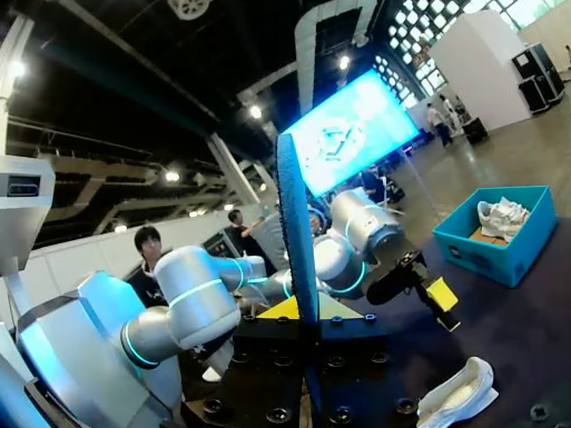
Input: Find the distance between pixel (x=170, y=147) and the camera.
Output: Maybe 5.70 m.
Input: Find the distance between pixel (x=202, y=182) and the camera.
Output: Maybe 6.77 m.
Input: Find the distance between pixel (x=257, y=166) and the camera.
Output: Maybe 6.99 m.
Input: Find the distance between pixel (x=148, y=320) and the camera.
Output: Maybe 0.39 m.
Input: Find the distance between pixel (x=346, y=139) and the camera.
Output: Maybe 1.74 m.
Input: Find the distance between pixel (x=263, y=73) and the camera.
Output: Maybe 5.44 m.
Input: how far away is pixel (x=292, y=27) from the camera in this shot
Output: Approximately 4.16 m.
